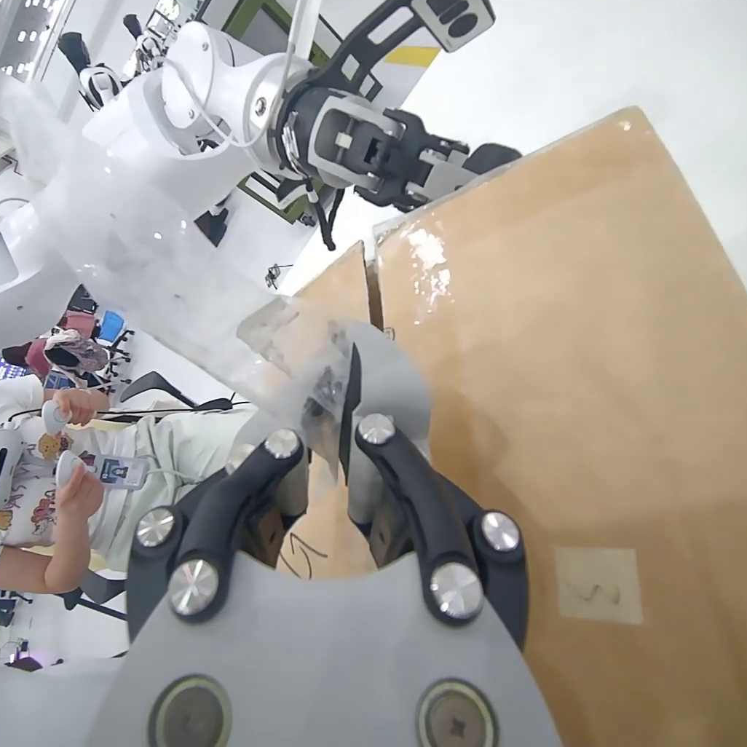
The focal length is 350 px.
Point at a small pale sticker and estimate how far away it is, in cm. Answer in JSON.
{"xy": [598, 582], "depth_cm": 8.9}
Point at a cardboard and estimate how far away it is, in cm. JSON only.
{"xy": [578, 321], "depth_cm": 11.1}
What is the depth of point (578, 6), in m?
0.32
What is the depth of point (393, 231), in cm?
18.8
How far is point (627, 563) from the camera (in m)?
0.09
